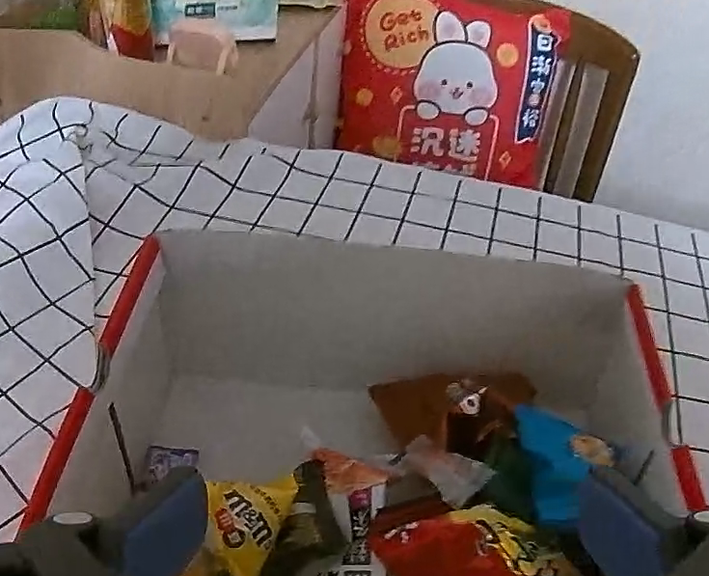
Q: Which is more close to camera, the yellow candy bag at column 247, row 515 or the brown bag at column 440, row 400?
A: the yellow candy bag
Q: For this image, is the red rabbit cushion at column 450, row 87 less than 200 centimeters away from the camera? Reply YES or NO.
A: YES
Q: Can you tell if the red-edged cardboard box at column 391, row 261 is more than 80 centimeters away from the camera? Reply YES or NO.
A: NO
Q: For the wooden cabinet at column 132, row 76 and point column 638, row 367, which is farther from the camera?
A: the wooden cabinet at column 132, row 76
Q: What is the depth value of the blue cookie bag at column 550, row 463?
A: 32.7 centimeters
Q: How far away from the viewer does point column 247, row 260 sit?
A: 40.0 centimeters
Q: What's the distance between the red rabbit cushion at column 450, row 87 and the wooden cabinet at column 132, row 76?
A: 54.6 centimeters
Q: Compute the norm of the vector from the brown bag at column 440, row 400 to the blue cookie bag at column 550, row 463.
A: 8.3 centimeters
